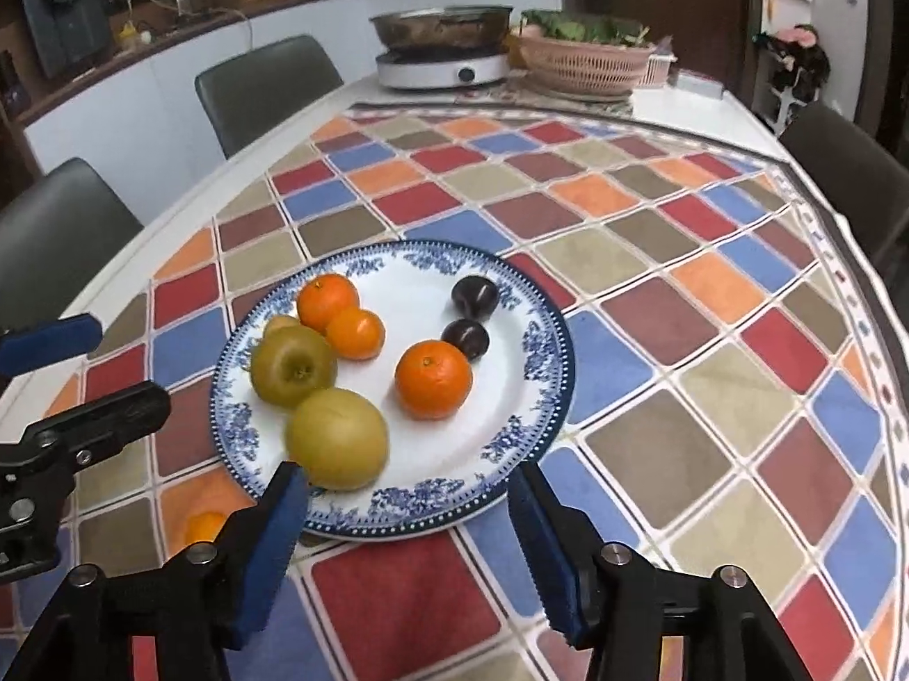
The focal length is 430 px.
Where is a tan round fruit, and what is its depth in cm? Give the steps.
Location: (337, 436)
Endpoints: (304, 399), (373, 480)
Size in pixels = √((373 - 304)² + (480 - 399)²) = 106 px
Real size ≈ 4.8 cm
Depth = focal length × real size / size in pixels = 430 × 4.8 / 106 = 19.5 cm
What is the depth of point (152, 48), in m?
0.744
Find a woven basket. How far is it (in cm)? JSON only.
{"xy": [588, 69], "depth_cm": 49.2}
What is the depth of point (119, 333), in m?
0.329
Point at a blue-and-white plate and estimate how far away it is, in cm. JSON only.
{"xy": [449, 467], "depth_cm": 20.4}
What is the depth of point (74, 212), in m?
0.618
